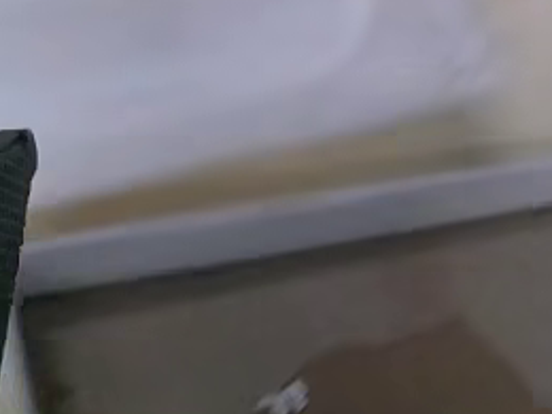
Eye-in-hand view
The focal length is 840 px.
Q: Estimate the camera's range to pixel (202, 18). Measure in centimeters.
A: roughly 22.6 cm
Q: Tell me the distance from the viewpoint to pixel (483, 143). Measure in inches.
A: roughly 8.9 in
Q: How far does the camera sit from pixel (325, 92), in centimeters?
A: roughly 22.2 cm
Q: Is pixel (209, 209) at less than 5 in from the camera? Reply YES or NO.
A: NO
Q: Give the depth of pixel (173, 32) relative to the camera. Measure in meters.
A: roughly 0.220 m
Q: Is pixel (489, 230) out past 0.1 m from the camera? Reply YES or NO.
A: YES
